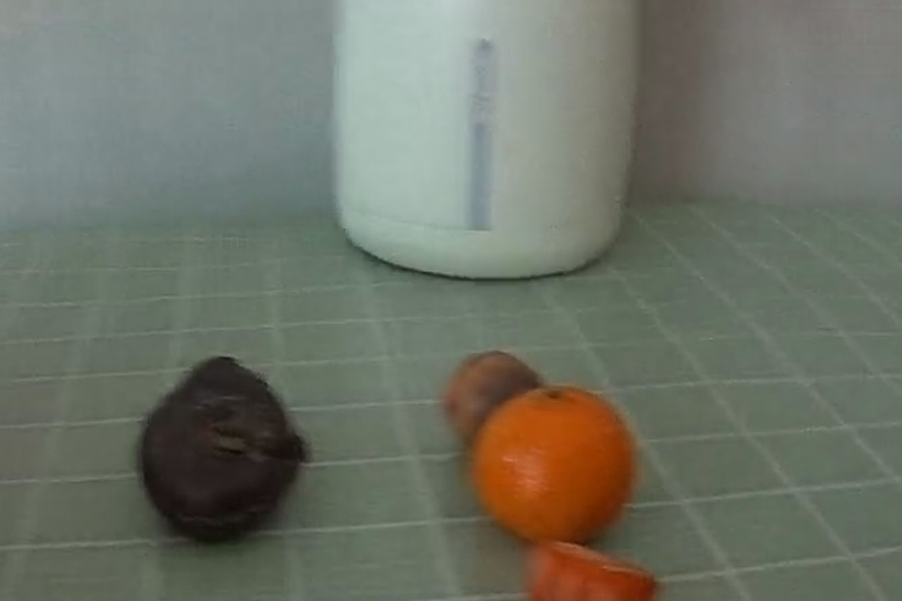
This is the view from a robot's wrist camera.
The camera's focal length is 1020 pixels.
In image coordinates where x increases rightward, what sign, negative or positive, does the horizontal displacement from the cream thermos jug to the dark wrinkled fruit at pixel (219, 449) have? negative
Scanning the photo from left to right, which object comes up first: the dark wrinkled fruit at pixel (219, 449) or the cream thermos jug? the dark wrinkled fruit
